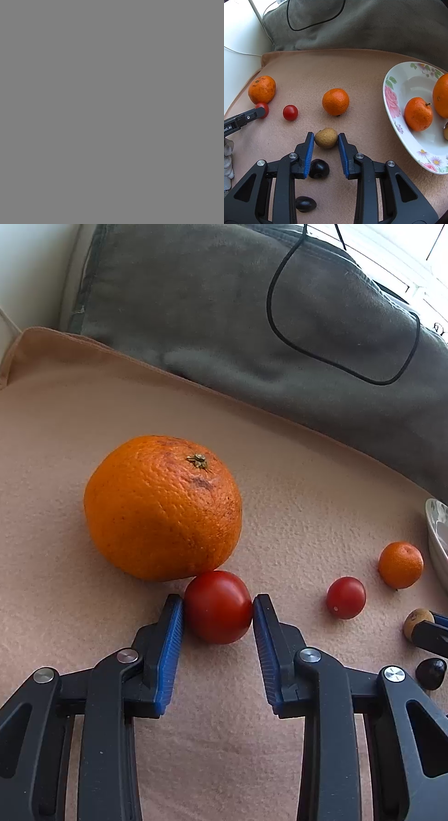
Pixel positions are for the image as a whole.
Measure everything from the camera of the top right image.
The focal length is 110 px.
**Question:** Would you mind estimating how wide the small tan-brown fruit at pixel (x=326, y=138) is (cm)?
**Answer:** Around 2.8 centimeters across.

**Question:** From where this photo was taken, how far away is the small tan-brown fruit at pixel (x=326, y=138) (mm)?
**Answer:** It's 113 millimeters away.

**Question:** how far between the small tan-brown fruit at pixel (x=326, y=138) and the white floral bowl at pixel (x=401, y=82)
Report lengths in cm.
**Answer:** About 13.4 centimeters apart.

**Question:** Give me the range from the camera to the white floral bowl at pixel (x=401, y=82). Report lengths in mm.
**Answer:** The camera is 124 millimeters from the white floral bowl at pixel (x=401, y=82).

